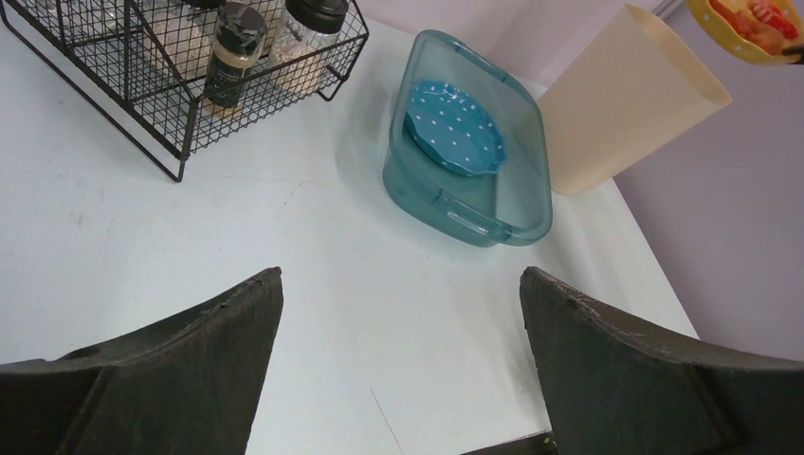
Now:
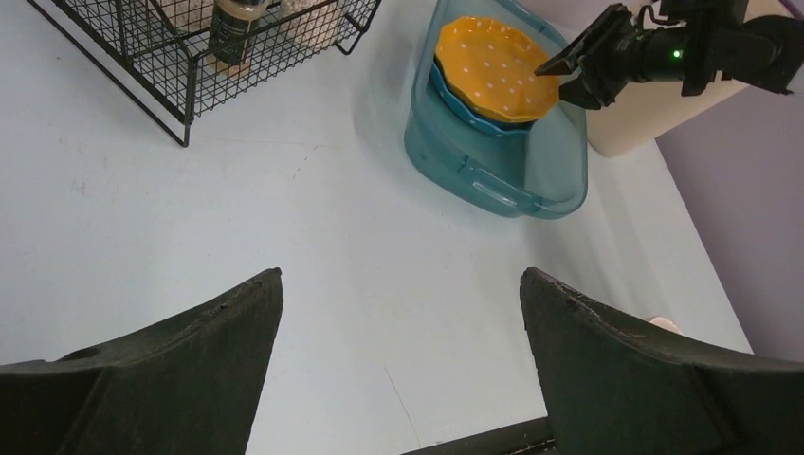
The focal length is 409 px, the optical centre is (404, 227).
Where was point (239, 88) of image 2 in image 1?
[231, 129]
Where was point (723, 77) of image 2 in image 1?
moved
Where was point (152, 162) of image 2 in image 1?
[147, 196]
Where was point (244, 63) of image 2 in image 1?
[236, 106]
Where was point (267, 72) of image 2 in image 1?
[257, 115]
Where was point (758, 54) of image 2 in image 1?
moved
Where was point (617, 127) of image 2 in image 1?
[576, 165]
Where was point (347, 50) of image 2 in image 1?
[328, 97]
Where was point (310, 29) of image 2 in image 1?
[296, 78]
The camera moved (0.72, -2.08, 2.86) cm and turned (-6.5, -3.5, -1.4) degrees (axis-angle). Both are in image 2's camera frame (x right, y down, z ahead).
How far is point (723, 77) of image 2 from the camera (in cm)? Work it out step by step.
Same point in image 1: it moved, so can't triangulate
Depth by eye ~ 39.5 cm
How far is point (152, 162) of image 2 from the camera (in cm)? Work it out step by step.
Same point in image 1: (147, 196)
Lens distortion: small
Corrected for the turn = (147, 196) rotated by (6.5, 3.5, 1.4) degrees = (178, 145)
Shift in x = 178 - 152 = 26 px
Pixels from centre = 178 - 404 = -226 px
Depth = (focal length * move right - pixels from centre * move ahead) / shift = (409 * 0.72 - (-226) * 2.86) / 26 = (294.48 - (-646.36)) / 26 = 940.84 / 26 = 36.2 cm
